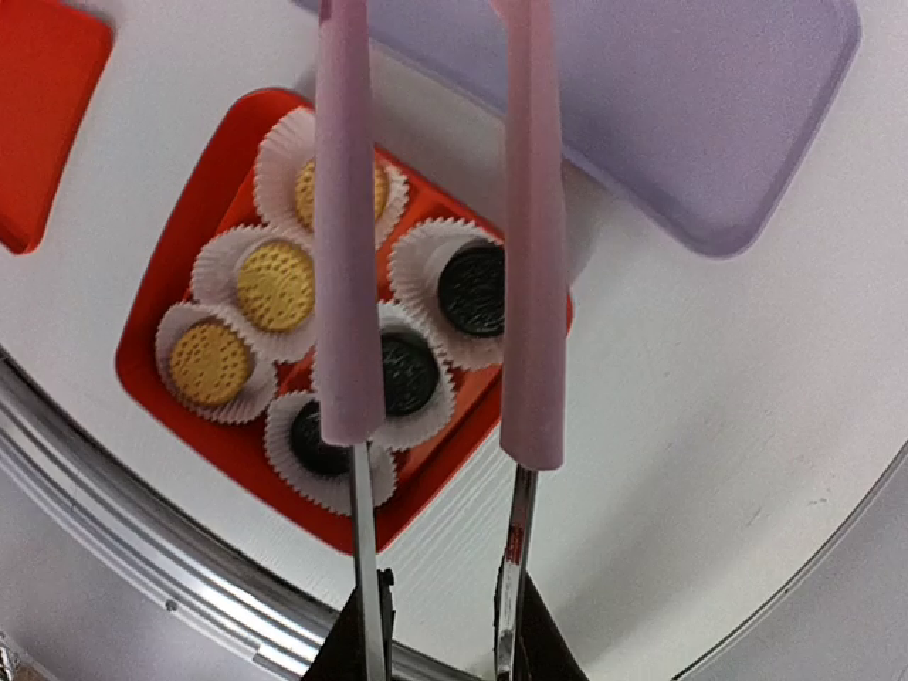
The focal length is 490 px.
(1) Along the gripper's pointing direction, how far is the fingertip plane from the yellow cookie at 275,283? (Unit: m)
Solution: About 0.181 metres along the axis.
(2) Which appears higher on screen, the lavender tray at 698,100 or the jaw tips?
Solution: The lavender tray at 698,100 is higher in the picture.
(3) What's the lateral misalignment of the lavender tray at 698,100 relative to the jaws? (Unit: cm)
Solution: Roughly 14.1 centimetres right.
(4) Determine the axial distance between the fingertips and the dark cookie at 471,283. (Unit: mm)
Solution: Roughly 168 millimetres.
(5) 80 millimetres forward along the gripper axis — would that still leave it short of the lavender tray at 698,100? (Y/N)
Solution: Y
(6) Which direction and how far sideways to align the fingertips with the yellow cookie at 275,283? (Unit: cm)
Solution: 8.8 centimetres left or so.
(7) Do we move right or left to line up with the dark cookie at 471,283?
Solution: The dark cookie at 471,283? right.
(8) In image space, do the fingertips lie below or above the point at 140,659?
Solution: The fingertips appear above the point at 140,659 in the shot.
